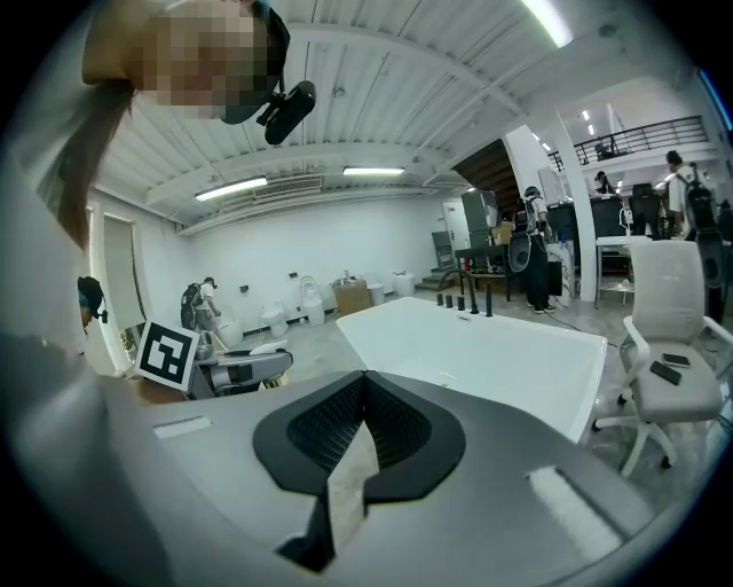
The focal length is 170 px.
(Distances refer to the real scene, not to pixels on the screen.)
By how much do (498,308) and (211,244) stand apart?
539.6 centimetres

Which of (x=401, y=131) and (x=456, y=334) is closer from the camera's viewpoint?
(x=456, y=334)

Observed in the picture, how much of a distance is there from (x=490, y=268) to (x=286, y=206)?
402.9 cm

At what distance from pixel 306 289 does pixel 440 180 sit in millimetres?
4117

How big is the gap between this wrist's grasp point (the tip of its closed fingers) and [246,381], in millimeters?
158

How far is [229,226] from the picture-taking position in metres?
3.016

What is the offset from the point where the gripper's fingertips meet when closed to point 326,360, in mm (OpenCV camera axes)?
(-453, 769, 1724)

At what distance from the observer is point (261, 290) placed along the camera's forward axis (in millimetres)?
3338

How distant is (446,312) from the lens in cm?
108.2

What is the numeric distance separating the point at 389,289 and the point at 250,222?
3.548 meters

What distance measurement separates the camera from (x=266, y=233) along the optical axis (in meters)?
3.290

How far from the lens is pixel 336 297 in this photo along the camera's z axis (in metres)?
3.402

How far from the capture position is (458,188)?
447.4 cm

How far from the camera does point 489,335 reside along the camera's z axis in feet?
2.578

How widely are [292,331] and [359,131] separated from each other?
350.5 centimetres

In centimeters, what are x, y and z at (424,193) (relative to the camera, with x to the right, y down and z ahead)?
(151.9, -254.1, 420.6)

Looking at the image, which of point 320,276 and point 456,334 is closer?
point 456,334

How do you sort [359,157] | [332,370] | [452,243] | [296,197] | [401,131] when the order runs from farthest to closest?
1. [452,243]
2. [296,197]
3. [359,157]
4. [401,131]
5. [332,370]

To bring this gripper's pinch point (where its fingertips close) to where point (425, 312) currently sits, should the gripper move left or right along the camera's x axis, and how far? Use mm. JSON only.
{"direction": "right", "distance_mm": 447}

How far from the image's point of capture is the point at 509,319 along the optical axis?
0.732 meters

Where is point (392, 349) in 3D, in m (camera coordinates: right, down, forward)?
(0.210, 0.531, 1.433)

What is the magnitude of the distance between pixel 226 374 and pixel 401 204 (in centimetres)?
478.8

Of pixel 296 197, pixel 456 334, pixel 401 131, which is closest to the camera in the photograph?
pixel 456 334

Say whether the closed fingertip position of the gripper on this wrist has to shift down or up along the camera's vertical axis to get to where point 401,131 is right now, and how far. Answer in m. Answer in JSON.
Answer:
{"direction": "up", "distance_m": 2.439}

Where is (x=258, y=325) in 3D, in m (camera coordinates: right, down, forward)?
(-2.370, 0.813, 3.331)

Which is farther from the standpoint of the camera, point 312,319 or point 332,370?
point 312,319

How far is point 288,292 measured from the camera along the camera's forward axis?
351.0 cm
